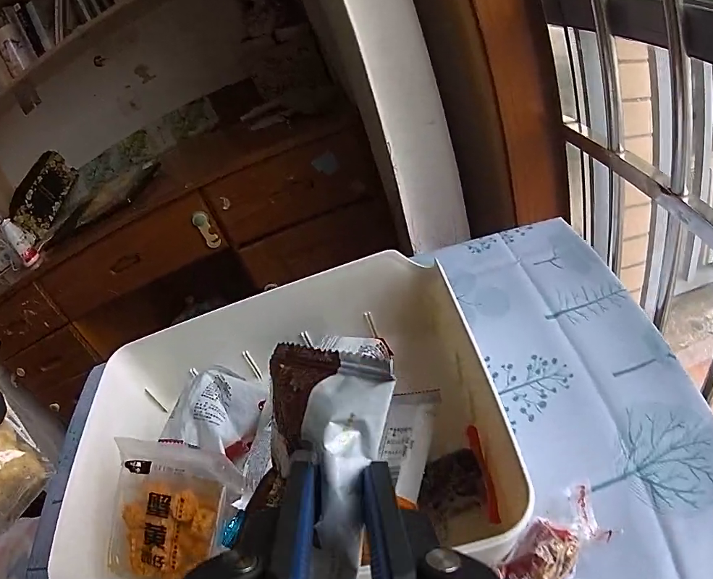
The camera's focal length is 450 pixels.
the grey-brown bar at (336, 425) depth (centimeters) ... 12.0
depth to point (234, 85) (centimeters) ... 119.4
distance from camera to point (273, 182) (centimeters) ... 85.6
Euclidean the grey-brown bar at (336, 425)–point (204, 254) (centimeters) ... 87.5
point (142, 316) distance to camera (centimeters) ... 129.8
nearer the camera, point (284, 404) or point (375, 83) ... point (284, 404)
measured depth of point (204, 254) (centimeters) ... 92.5
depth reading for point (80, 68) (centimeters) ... 106.5
